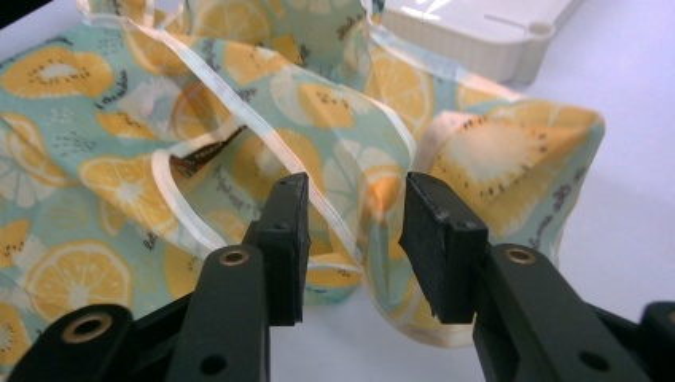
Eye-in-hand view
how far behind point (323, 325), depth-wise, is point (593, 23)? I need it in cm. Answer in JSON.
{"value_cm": 8.1}
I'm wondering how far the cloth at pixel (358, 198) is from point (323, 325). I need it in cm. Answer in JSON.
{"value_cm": 8.8}
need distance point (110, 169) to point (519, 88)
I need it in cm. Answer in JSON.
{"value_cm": 25.2}
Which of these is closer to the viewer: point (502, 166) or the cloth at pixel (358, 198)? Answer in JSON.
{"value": "point (502, 166)"}
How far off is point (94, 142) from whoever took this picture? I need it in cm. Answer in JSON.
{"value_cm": 15.9}
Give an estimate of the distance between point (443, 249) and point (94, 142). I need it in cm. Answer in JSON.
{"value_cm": 16.3}
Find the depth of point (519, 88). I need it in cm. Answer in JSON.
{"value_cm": 24.1}
